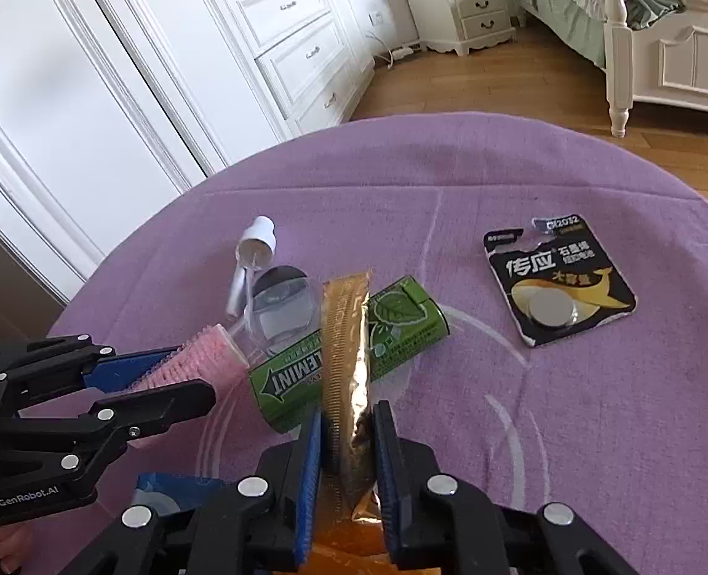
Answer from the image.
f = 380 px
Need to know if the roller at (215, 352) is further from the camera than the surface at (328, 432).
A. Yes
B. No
A
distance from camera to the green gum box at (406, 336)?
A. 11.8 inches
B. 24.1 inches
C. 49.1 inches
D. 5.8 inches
D
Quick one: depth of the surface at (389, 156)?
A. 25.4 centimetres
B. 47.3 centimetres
A
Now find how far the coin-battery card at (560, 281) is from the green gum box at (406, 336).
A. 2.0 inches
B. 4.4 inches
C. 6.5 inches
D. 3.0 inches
D
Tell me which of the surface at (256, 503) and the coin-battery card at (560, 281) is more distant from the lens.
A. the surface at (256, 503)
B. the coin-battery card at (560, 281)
B
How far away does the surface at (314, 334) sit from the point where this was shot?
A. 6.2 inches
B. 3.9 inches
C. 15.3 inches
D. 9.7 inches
A
